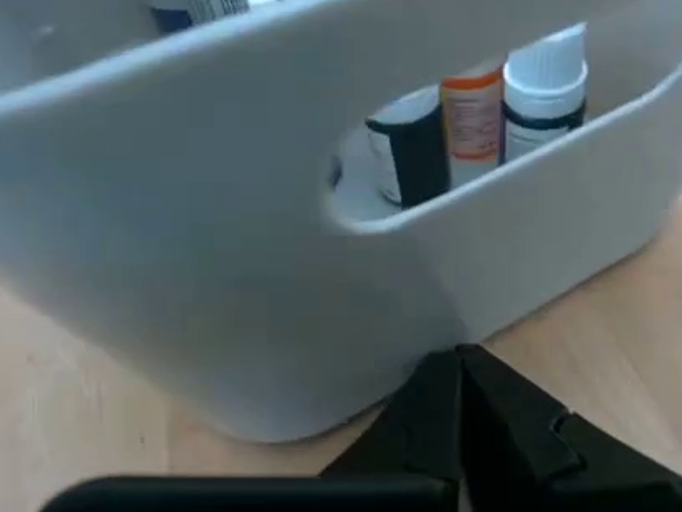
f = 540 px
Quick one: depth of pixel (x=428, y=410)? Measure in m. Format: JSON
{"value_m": 0.074}

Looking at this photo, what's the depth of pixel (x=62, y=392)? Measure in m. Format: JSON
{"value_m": 0.127}

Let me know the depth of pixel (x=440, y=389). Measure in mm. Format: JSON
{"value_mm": 82}

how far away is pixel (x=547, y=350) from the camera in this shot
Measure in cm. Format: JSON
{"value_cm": 10.9}

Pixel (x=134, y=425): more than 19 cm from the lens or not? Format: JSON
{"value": false}

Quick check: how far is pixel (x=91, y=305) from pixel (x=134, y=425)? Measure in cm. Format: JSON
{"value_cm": 6.0}

